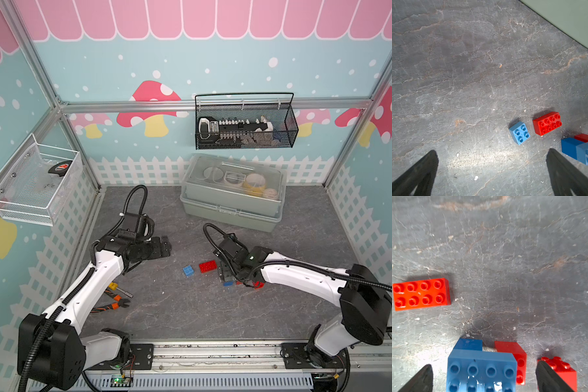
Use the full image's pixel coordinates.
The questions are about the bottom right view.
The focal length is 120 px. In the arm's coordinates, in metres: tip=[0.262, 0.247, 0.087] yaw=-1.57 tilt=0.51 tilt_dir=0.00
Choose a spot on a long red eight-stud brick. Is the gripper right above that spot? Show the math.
Long red eight-stud brick: pixel (421, 294)
Spot straight below the gripper: (484, 364)
Offset right in the picture ~ -0.077 m
Offset up in the picture ~ 0.063 m
Picture right, in the arm's axes = (cos(yaw), sin(yaw)) = (cos(-1.57), sin(-1.57)) = (0.001, -1.000)
Picture up, in the arm's axes = (-sin(yaw), cos(yaw)) = (1.000, 0.001)
Move = offset right * picture right + offset up * picture up = -0.077 * (0.001, -1.000) + 0.063 * (1.000, 0.001) = (0.063, 0.077) m
Goal = tip + move = (0.262, 0.247) + (0.063, 0.077) = (0.325, 0.324) m
Distance to move = sqrt(0.063**2 + 0.077**2) = 0.099 m
Lined up (within 0.02 m)? 0.099 >= 0.02, so no
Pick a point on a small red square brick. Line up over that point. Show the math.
Small red square brick: pixel (562, 371)
Spot straight below the gripper: (484, 364)
Offset right in the picture ~ 0.089 m
Offset up in the picture ~ -0.018 m
Picture right, in the arm's axes = (cos(yaw), sin(yaw)) = (cos(-1.57), sin(-1.57)) = (0.001, -1.000)
Picture up, in the arm's axes = (-sin(yaw), cos(yaw)) = (1.000, 0.001)
Move = offset right * picture right + offset up * picture up = 0.089 * (0.001, -1.000) + (-0.018) * (1.000, 0.001) = (-0.018, -0.089) m
Goal = tip + move = (0.262, 0.247) + (-0.018, -0.089) = (0.244, 0.158) m
Distance to move = sqrt((-0.018)**2 + (-0.089)**2) = 0.091 m
Lined up to begin with (within 0.02 m)? 0.091 >= 0.02, so no
